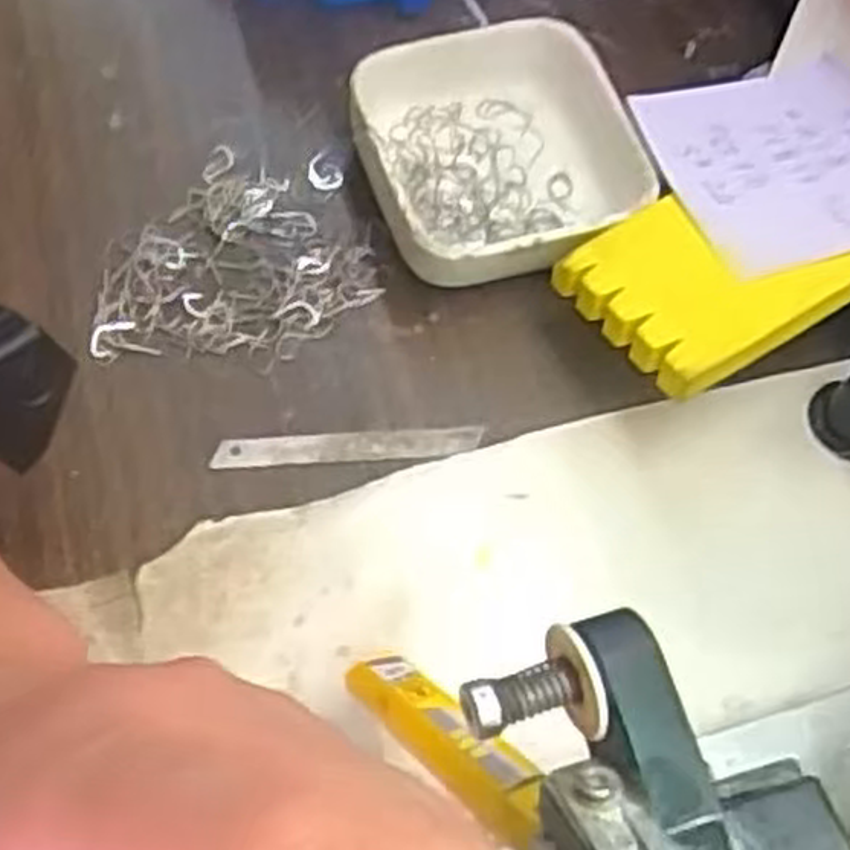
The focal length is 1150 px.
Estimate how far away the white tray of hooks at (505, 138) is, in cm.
36.9
